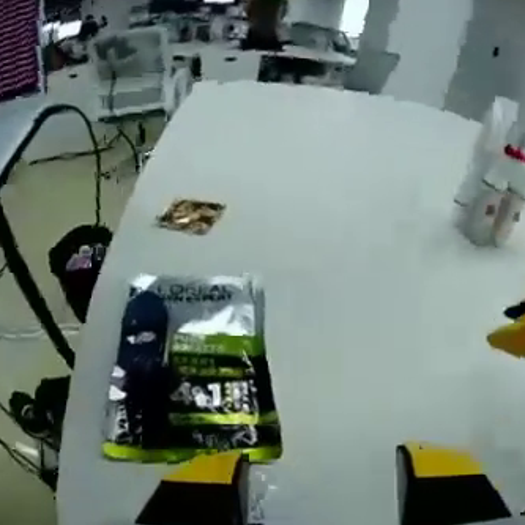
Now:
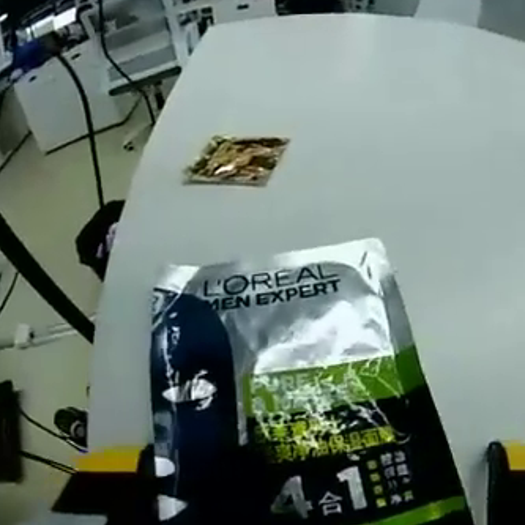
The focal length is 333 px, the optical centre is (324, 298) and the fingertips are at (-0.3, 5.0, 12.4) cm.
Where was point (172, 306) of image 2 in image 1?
[139, 296]
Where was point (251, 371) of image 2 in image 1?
[175, 332]
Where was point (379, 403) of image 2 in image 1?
[238, 357]
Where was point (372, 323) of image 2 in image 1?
[246, 318]
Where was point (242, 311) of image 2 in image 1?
[177, 304]
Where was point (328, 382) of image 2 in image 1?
[214, 343]
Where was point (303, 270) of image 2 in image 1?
[214, 286]
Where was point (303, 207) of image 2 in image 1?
[224, 253]
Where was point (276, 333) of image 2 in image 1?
[194, 317]
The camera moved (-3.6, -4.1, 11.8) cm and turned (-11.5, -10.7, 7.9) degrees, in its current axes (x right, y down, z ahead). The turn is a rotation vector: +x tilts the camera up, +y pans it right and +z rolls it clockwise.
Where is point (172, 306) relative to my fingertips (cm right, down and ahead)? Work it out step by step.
Match in image 1: (139, 296)
Lens distortion: large, but it mostly cancels out here
Corrected for the turn = (139, 296) rotated by (11.5, 10.7, -7.9) degrees = (209, 251)
Shift in y = 251 - 306 = -55 px
Pixels from centre = 251 - 298 = -47 px
Depth = (focal length * move down - pixels from centre * move ahead) / shift = (333 * (-4.1) - (-47) * 11.8) / (-55) = (-1365.3 - (-554.6)) / (-55) = -810.7 / (-55) = 14.7 cm
Right of the camera ~ -7.3 cm
Down from the camera ~ 0.4 cm
From the fingertips = (right, down, depth) - fingertips = (-7.3, 0.4, 14.7) - (-0.3, 5.0, 12.4) = (-7.0, -4.6, 2.3) cm
Between the fingers? no
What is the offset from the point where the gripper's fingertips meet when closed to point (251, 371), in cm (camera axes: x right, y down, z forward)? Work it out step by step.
Match in image 1: (175, 332)
Lens distortion: large, but it mostly cancels out here
Corrected for the turn = (175, 332) rotated by (11.5, 10.7, -7.9) degrees = (246, 280)
Shift in y = 280 - 371 = -91 px
Pixels from centre = 280 - 298 = -18 px
Depth = (focal length * move down - pixels from centre * move ahead) / shift = (333 * (-4.1) - (-18) * 11.8) / (-91) = (-1365.3 - (-212.4)) / (-91) = -1152.9 / (-91) = 12.7 cm
Right of the camera ~ -2.9 cm
Down from the camera ~ 2.9 cm
From the fingertips = (right, down, depth) - fingertips = (-2.9, 2.9, 12.7) - (-0.3, 5.0, 12.4) = (-2.6, -2.1, 0.3) cm
Between the fingers? no
